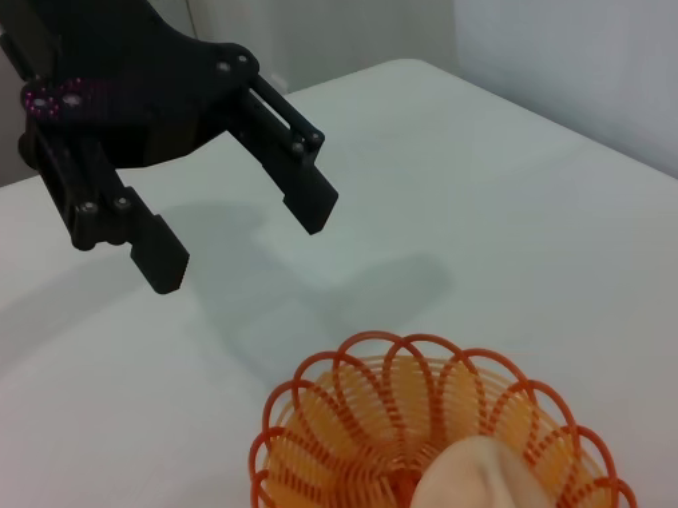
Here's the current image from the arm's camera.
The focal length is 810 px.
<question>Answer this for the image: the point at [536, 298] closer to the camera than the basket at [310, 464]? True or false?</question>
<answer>false</answer>
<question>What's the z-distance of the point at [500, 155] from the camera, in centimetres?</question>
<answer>about 60.4 centimetres</answer>
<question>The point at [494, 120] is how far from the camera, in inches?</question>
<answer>about 25.7 inches</answer>
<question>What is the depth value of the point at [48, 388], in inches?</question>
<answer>about 17.5 inches</answer>
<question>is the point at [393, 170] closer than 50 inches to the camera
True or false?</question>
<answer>true</answer>
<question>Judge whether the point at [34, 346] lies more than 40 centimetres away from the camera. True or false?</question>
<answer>true</answer>
